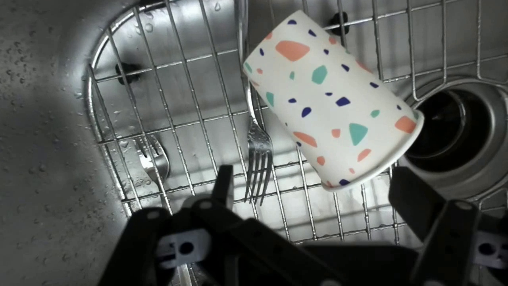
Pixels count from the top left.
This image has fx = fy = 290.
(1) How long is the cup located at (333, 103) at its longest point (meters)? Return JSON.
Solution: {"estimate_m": 0.112}
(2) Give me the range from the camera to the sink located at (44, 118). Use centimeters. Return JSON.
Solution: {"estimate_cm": 23.2}
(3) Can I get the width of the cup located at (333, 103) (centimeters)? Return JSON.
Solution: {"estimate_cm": 6.6}
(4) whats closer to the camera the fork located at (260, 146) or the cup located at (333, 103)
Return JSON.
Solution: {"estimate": "cup"}
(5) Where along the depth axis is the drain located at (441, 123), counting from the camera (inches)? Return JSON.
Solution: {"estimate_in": 13.3}
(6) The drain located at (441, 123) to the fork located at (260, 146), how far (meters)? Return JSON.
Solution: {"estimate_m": 0.223}
